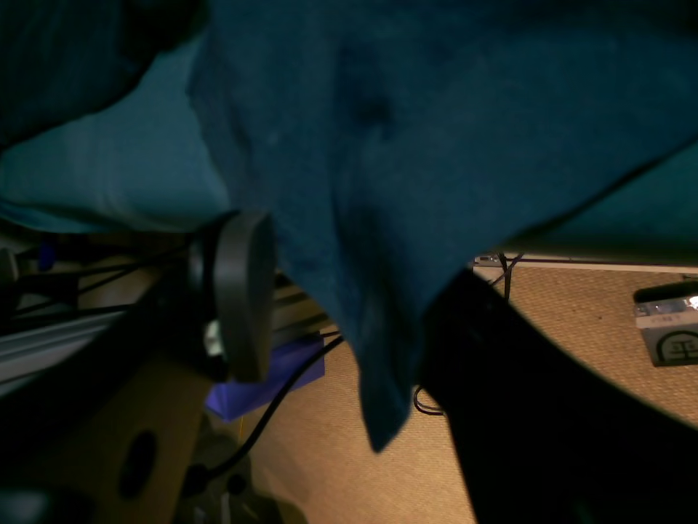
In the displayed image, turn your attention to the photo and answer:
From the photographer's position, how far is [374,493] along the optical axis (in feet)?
3.51

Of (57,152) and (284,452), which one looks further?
(284,452)

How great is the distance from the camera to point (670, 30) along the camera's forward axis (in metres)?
0.08

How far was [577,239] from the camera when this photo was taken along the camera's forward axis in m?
0.10

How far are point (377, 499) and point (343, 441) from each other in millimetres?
168

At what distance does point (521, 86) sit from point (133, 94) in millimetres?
197

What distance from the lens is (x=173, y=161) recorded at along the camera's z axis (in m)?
0.20

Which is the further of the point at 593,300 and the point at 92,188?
the point at 593,300

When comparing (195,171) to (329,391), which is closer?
(195,171)

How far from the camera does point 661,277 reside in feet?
2.35

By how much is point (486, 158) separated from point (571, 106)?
2.0 centimetres

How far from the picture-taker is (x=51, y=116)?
0.27 meters

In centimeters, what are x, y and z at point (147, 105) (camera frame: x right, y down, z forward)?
(-10.5, -8.1, 20.0)

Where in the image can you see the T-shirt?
(404, 146)

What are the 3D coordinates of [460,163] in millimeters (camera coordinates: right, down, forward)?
(27, -24, 99)

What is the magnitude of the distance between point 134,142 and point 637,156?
223mm

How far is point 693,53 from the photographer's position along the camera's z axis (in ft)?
0.27

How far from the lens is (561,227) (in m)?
0.10
